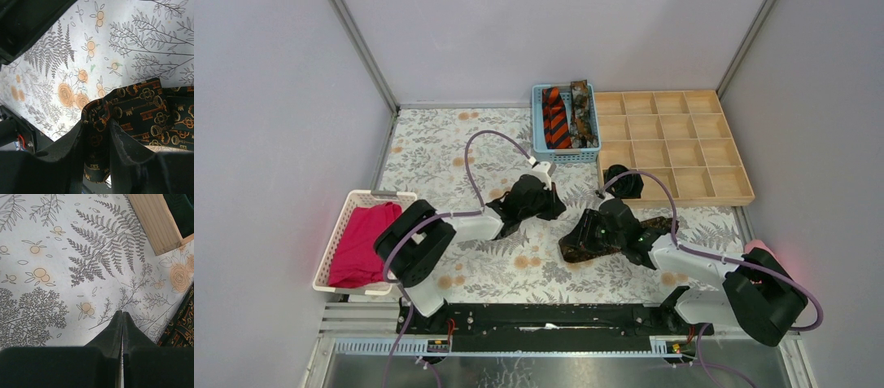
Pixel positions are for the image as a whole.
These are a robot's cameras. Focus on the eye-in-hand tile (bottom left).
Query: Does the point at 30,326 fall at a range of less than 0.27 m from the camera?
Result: Yes
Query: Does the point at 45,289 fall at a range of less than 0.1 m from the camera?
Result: No
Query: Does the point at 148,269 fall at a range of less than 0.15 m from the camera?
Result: No
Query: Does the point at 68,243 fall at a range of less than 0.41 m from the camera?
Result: Yes
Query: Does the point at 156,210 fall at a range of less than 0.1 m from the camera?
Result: No
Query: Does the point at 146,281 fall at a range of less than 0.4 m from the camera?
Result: Yes
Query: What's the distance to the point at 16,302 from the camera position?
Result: 0.180 m
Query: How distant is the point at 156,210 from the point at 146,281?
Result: 0.091 m
